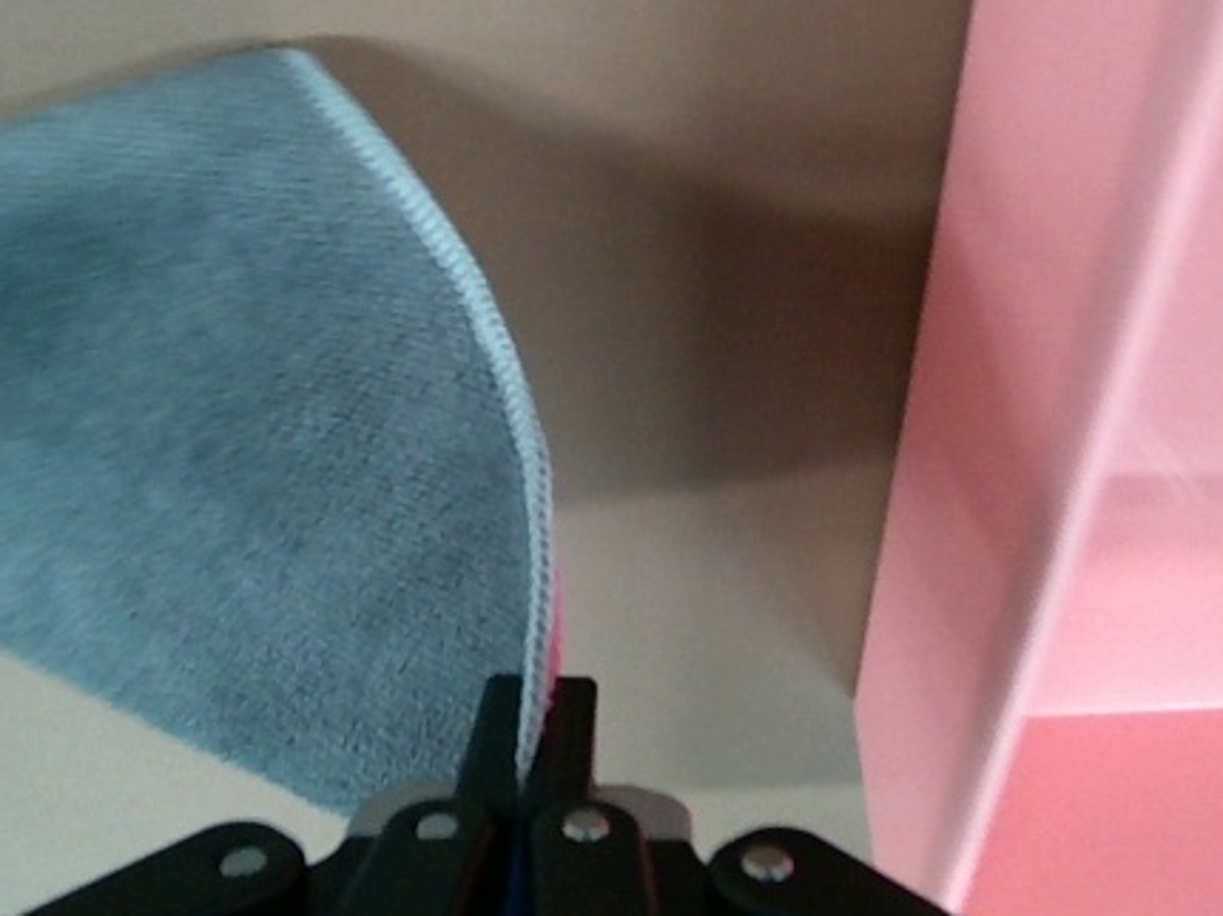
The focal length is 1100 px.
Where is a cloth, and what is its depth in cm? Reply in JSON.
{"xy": [135, 382], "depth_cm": 22.2}
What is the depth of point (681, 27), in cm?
21.4
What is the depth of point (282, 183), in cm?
21.2
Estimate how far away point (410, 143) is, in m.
0.227
